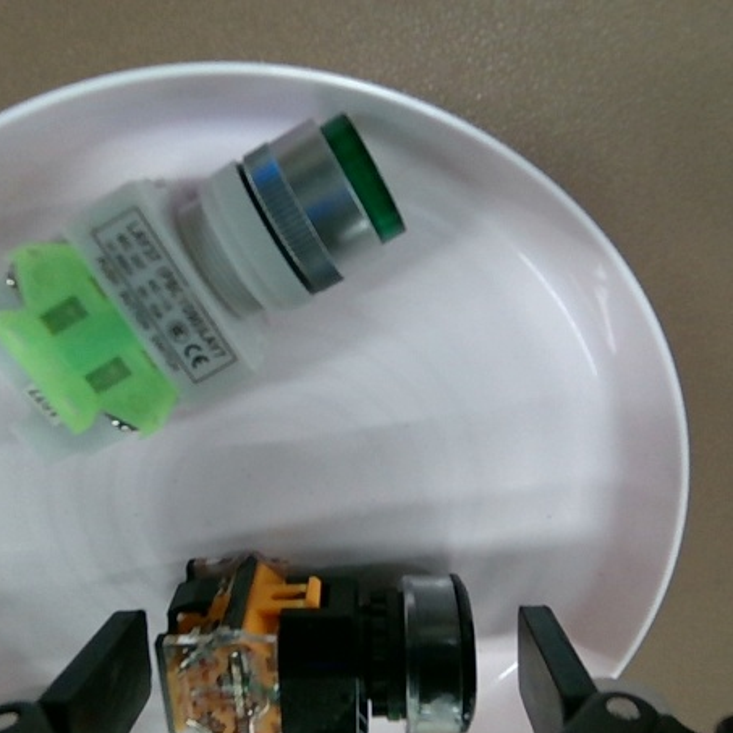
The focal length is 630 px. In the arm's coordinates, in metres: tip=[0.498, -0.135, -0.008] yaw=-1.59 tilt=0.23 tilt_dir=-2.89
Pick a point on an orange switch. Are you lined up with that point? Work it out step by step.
Orange switch: pixel (314, 660)
Going straight down, the gripper lands at: (332, 618)
Error right in the image ≈ -0.004 m
Error up in the image ≈ 0.014 m (measured parallel to the ground, though from here the point appears below the landing spot)
Image right, in the arm's axes = (cos(yaw), sin(yaw)) = (cos(-1.59), sin(-1.59)) = (-0.019, -1.000)
Image up, in the arm's axes = (-sin(yaw), cos(yaw)) = (1.000, -0.019)
Move = error right * image right + error up * image up = -0.004 * (-0.019, -1.000) + 0.014 * (1.000, -0.019) = (0.014, 0.004) m
Target = tip + move = (0.498, -0.135) + (0.014, 0.004) = (0.512, -0.131) m
Length of the move = sqrt(0.014^2 + 0.004^2) = 0.015 m
Lined up (within 0.02 m)? 0.015 < 0.02, so yes
